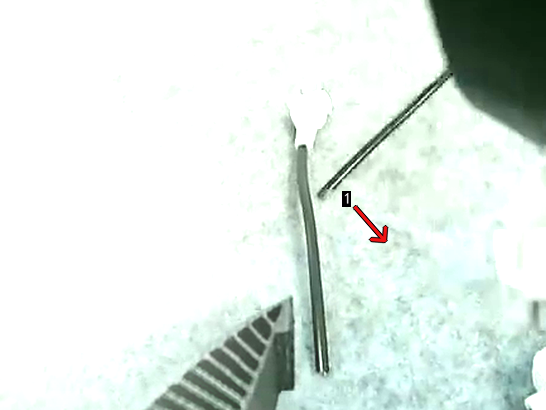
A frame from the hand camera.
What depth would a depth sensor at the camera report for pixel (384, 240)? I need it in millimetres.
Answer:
248
